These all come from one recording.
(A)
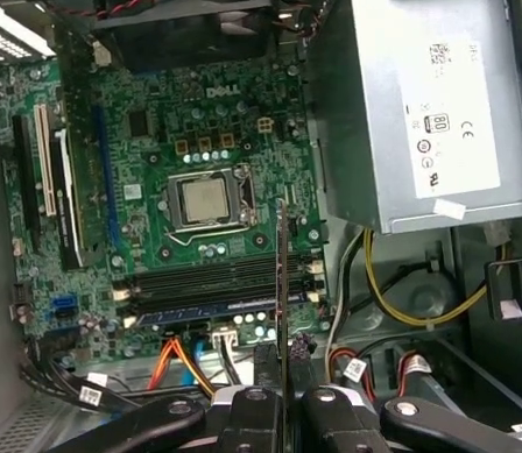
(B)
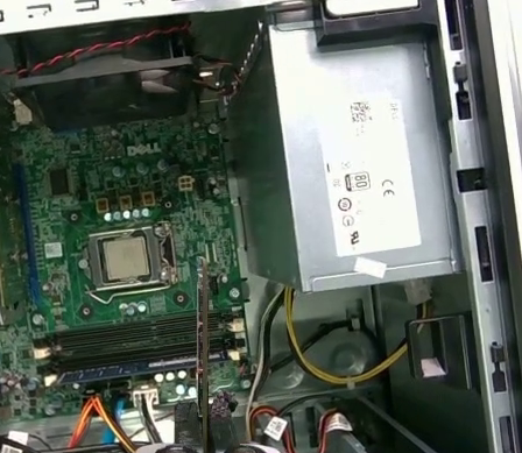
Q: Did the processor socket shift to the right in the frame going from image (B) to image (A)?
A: yes
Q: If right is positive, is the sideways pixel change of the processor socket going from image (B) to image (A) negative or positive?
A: positive
